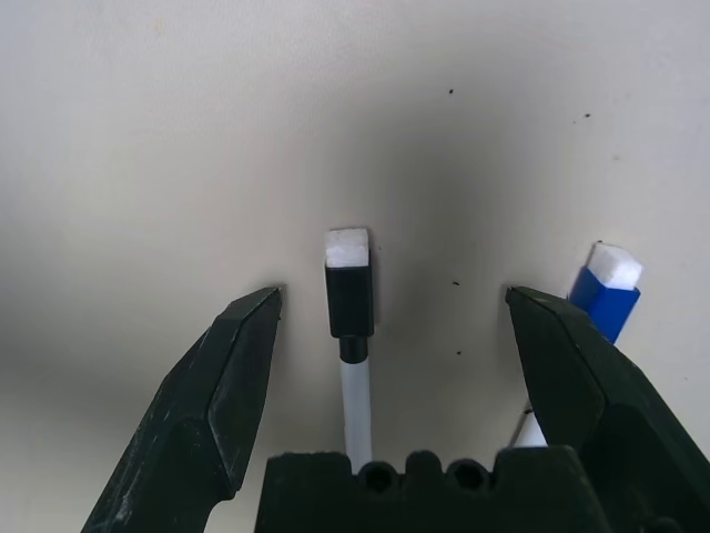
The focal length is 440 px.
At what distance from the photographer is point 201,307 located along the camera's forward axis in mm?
128

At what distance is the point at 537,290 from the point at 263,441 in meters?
0.106

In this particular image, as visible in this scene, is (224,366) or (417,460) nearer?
(417,460)

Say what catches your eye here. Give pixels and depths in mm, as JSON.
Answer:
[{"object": "black cap", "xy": [352, 301], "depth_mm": 120}]

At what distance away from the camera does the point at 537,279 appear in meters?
0.124

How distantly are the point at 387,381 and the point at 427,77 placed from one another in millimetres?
91

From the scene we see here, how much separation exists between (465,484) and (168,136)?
3.79 inches

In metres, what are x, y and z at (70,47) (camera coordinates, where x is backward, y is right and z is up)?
(-0.095, -0.061, 0.048)

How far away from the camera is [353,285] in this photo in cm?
11.8

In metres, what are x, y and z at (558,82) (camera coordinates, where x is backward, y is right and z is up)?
(-0.099, 0.047, 0.041)

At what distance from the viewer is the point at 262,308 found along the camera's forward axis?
11.0 centimetres

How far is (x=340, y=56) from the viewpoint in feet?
0.315

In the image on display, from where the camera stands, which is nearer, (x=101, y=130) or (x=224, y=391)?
(x=224, y=391)

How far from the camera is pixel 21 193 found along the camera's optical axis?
111 mm

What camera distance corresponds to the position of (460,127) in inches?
4.08

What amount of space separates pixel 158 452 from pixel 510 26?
107mm

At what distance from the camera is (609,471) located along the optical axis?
79mm

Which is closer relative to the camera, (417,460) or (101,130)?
(417,460)
